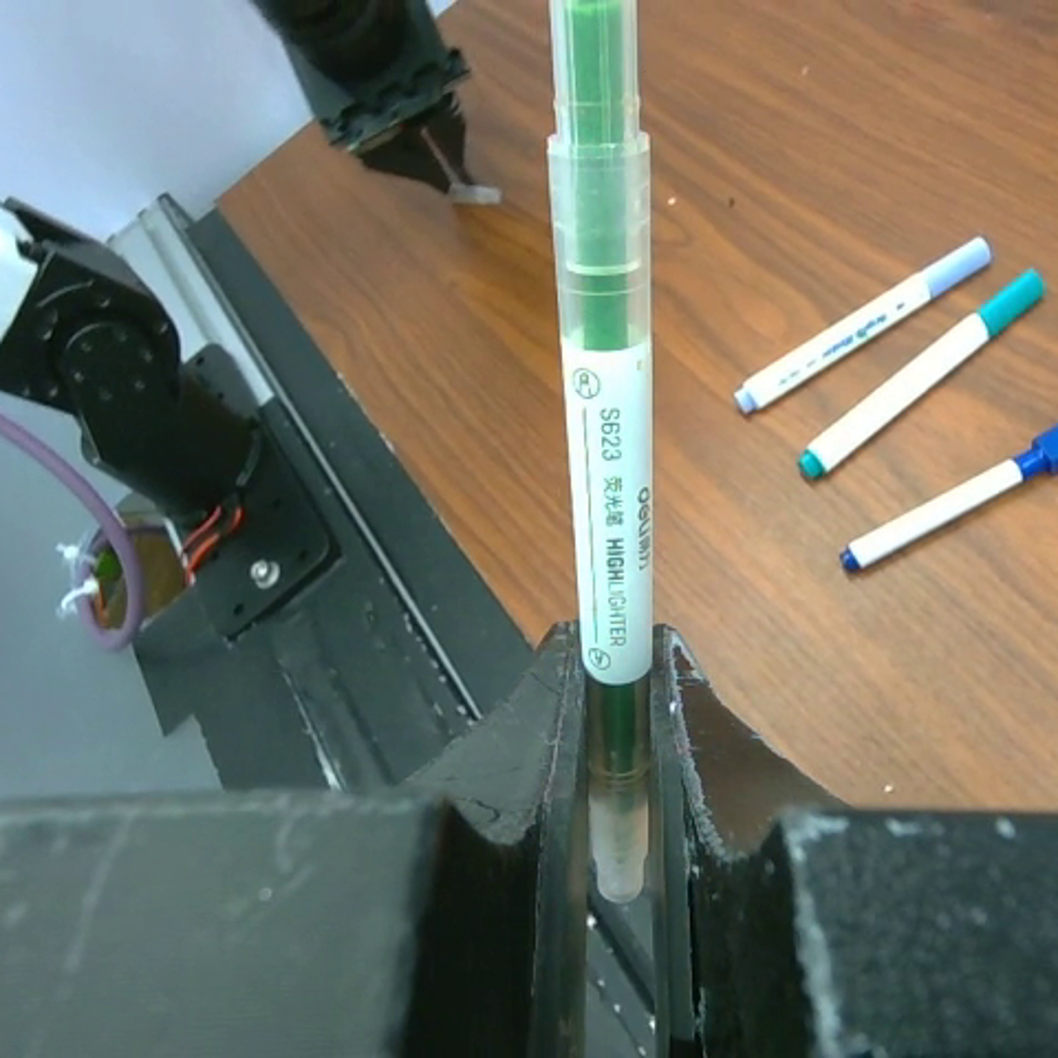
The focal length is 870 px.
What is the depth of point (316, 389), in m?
0.486
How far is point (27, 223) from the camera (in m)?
0.352
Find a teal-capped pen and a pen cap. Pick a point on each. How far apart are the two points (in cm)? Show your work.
Teal-capped pen: at (1019, 296), depth: about 34.4 cm
Pen cap: at (970, 258), depth: about 36.1 cm
Gap in the image plane: about 2.4 cm
Depth gap = 36.1 - 34.4 = 1.7 cm
Distance = sqrt(gap in the image plane^2 + depth gap^2) = sqrt(2.4^2 + 1.7^2) = 2.9 cm
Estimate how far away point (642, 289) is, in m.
0.093
